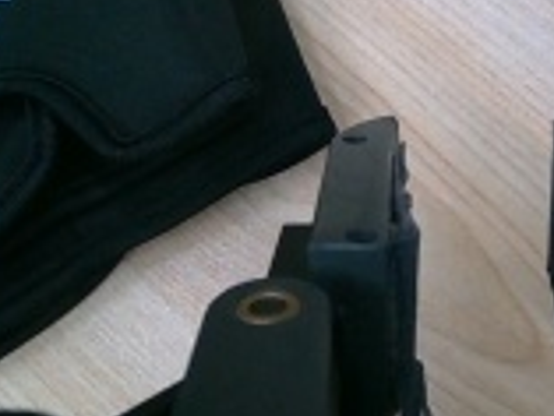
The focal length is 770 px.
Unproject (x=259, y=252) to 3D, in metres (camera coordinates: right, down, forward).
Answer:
(-0.003, 0.008, 0.152)

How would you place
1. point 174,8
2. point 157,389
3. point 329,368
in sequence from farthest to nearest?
point 157,389 > point 174,8 > point 329,368

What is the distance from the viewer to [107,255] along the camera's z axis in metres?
0.15

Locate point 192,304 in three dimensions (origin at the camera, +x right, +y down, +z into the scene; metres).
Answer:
(-0.015, 0.018, 0.155)

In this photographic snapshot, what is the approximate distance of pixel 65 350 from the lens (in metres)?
0.16

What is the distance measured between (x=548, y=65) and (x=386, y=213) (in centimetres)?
7.7

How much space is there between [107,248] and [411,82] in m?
0.07

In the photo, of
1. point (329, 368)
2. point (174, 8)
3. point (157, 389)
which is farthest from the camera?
point (157, 389)

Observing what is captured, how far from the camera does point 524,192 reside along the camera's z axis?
0.14 metres

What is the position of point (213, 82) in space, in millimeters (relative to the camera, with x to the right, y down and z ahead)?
(-10, -21, 129)

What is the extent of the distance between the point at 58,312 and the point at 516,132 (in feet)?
0.31

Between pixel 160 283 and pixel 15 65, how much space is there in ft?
0.16

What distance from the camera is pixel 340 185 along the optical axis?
8.4 centimetres

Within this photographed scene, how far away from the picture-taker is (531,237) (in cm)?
13.8

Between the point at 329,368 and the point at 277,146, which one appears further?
the point at 277,146

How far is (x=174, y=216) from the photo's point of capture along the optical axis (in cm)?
14.9

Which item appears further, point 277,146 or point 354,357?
point 277,146

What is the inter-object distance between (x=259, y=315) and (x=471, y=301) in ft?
0.25

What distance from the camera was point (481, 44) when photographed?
0.14 metres

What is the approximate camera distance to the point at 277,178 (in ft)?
0.50

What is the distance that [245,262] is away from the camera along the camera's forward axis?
0.15 m

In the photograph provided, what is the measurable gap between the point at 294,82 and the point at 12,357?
0.08m

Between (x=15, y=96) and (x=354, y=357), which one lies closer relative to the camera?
(x=354, y=357)
